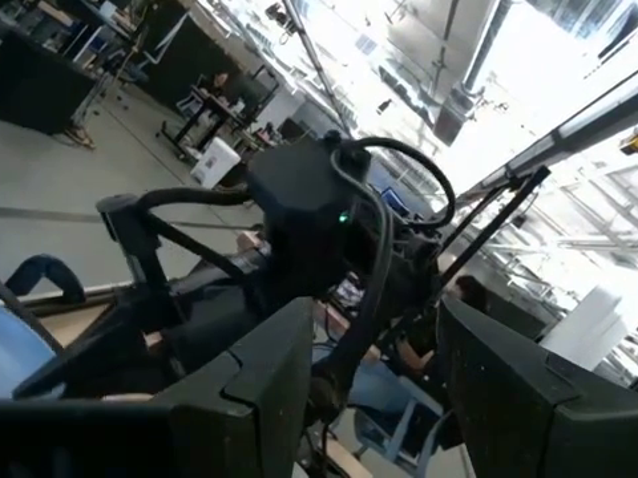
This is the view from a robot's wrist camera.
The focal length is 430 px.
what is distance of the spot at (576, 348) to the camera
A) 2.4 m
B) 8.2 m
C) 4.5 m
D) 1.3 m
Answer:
C
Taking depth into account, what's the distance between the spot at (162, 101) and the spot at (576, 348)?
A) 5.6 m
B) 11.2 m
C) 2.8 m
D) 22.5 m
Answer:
A
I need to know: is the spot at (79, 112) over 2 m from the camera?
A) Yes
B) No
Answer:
A
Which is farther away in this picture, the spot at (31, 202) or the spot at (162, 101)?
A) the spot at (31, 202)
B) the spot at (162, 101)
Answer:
B
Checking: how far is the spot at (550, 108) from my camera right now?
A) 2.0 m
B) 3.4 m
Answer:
B
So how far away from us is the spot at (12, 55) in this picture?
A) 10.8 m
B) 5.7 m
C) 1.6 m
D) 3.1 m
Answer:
D
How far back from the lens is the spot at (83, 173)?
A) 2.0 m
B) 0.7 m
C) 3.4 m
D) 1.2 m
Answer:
C
